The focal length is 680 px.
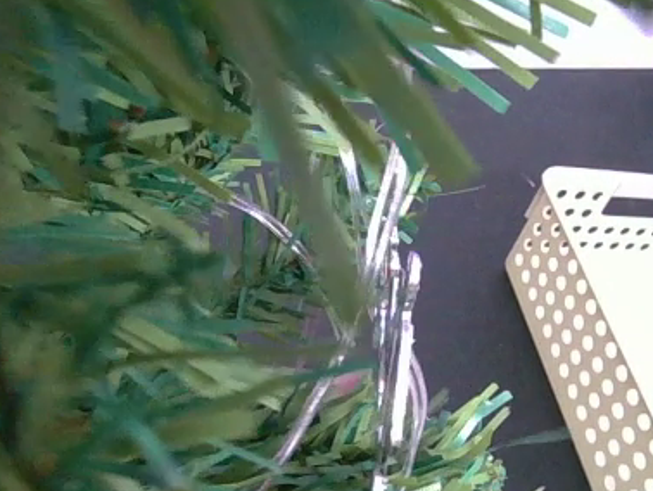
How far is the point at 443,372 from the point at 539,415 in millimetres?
67

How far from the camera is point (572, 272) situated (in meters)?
0.40

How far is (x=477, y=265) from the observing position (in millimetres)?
480

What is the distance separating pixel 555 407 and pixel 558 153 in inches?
10.87

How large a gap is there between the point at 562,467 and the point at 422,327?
0.12m

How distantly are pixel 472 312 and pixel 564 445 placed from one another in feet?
0.35

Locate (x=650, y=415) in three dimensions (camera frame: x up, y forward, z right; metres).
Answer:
(-0.087, 0.325, 0.166)

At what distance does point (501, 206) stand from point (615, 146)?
7.33 inches

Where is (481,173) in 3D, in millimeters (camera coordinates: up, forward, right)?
(58, 549, 126)

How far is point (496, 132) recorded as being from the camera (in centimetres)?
59.9

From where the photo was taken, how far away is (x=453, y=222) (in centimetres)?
50.6

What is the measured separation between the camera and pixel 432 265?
0.47 m

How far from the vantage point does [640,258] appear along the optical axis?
0.51m

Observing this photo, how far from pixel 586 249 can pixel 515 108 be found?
0.642ft

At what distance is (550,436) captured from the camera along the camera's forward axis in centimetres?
39.5

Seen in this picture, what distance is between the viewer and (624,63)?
773mm

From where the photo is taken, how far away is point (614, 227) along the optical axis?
48.0 cm

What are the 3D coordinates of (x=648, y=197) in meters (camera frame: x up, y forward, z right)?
(0.037, 0.492, 0.243)
